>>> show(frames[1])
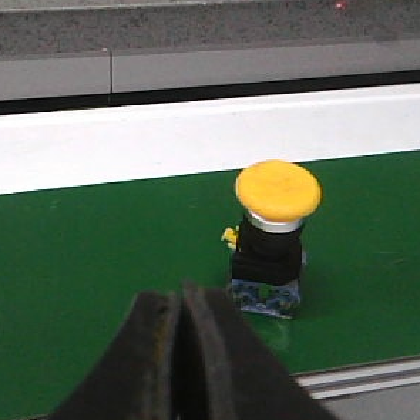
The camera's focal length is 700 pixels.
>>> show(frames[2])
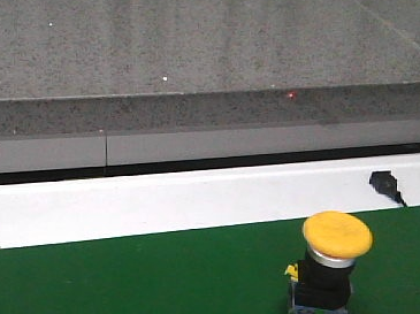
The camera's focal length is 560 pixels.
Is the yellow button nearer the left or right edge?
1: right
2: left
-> 1
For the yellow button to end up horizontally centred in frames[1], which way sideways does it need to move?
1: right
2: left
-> 2
